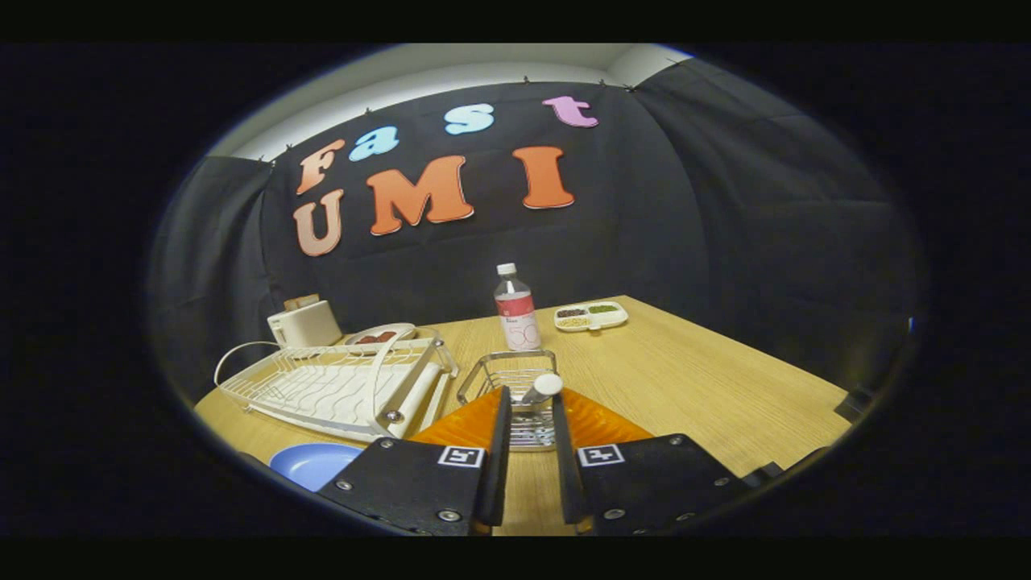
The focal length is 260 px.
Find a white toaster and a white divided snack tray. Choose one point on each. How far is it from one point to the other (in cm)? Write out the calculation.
White toaster: at (304, 324), depth ≈ 49.9 cm
White divided snack tray: at (590, 316), depth ≈ 56.4 cm
Gap across the image ≈ 70.5 cm
Depth gap = 56.4 − 49.9 = 6.5 cm
Distance = √(gap across the image² + depth gap²) = √(70.5² + 6.5²) = 70.8 cm
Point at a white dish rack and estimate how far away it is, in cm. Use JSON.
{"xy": [322, 387], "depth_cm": 34.5}
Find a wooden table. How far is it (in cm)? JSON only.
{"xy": [709, 379], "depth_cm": 27.9}
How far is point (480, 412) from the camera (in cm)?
11.6
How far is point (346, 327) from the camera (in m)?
0.77
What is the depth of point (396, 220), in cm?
69.8
